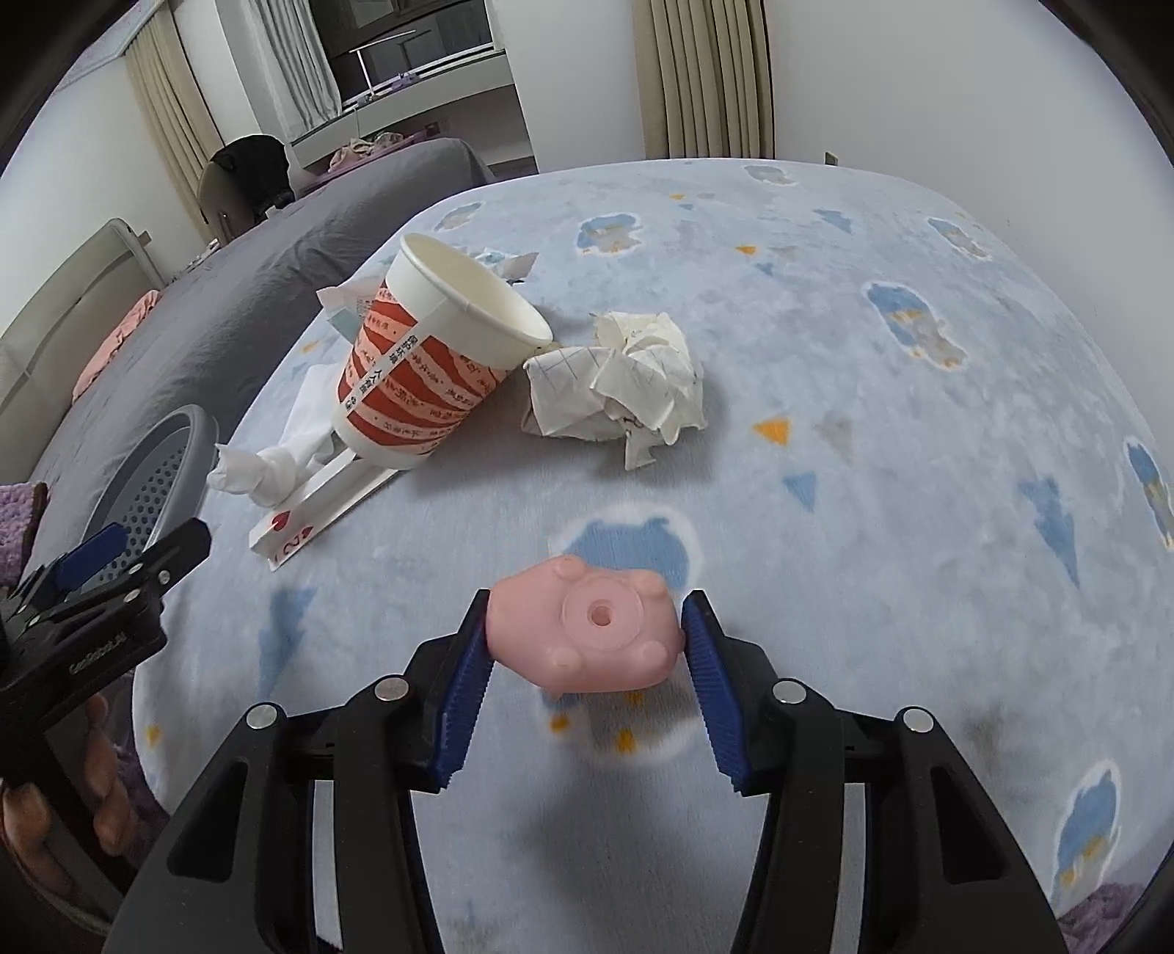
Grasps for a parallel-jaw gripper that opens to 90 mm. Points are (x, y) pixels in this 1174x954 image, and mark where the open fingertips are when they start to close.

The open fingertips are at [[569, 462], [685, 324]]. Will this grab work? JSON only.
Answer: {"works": true}

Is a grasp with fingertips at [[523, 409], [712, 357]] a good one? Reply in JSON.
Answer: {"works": true}

